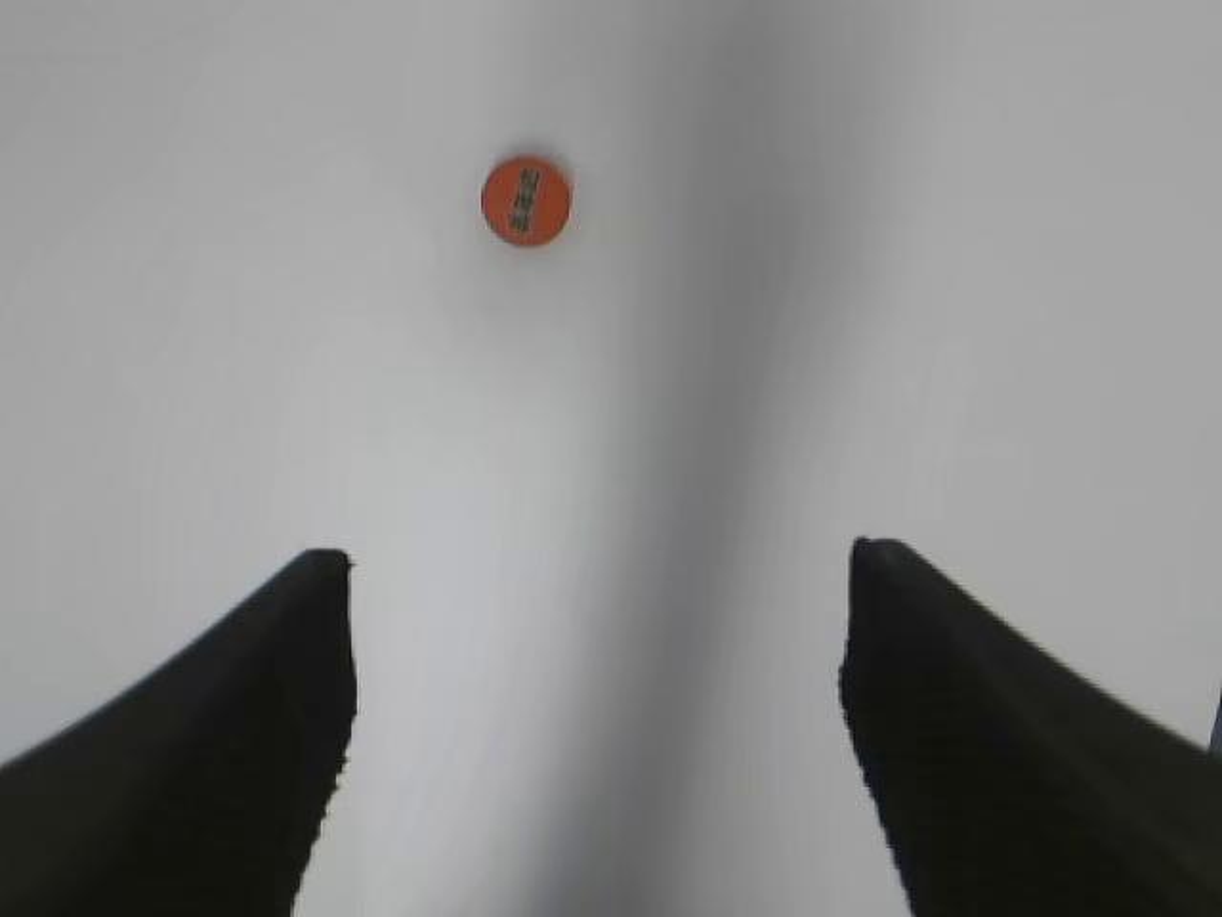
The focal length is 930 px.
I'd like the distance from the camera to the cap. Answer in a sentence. The photo places the cap at a depth of 30 centimeters.
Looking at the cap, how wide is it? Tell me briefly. The width across the cap works out to 3 centimeters.
